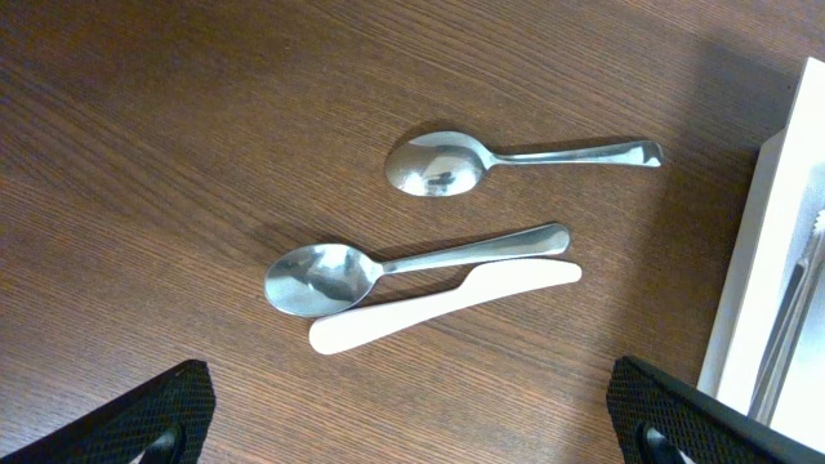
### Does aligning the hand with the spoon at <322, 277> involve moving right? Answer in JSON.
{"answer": false}

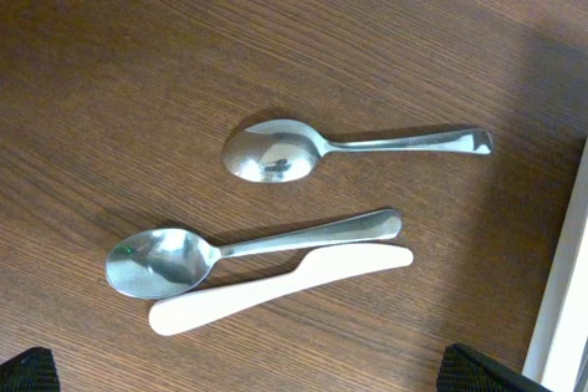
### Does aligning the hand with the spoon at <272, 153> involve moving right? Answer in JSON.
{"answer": true}

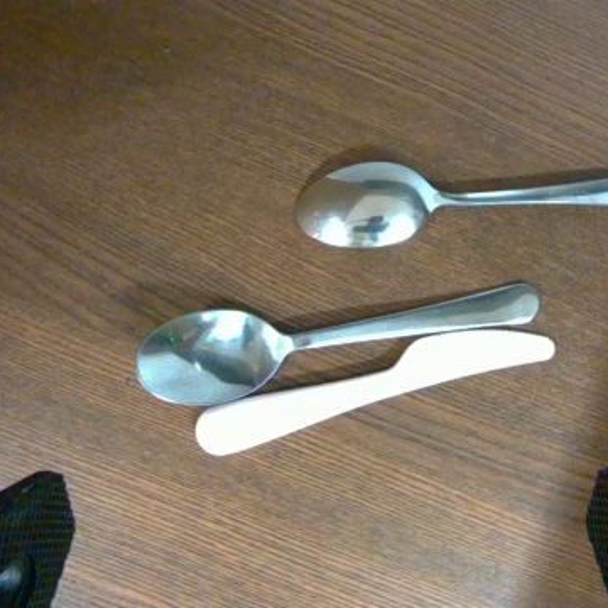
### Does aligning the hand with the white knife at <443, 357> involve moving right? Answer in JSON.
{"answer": true}

